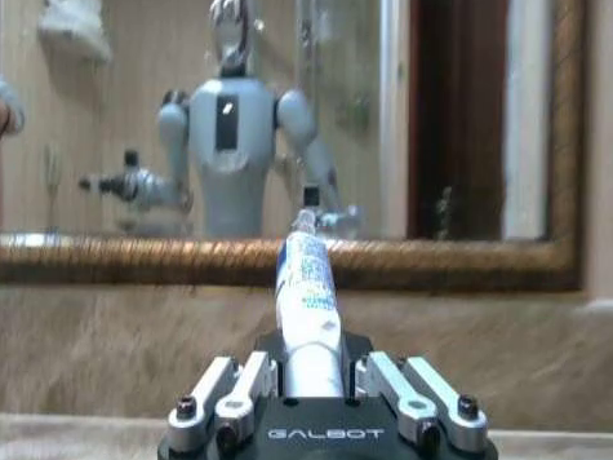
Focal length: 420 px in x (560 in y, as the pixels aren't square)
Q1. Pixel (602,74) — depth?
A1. 0.521 metres.

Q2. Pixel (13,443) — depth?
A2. 0.482 metres.

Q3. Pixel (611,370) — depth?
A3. 0.530 metres.

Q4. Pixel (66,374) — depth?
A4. 0.533 metres.

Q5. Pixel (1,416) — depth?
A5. 0.535 metres.

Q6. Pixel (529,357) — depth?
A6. 0.530 metres.

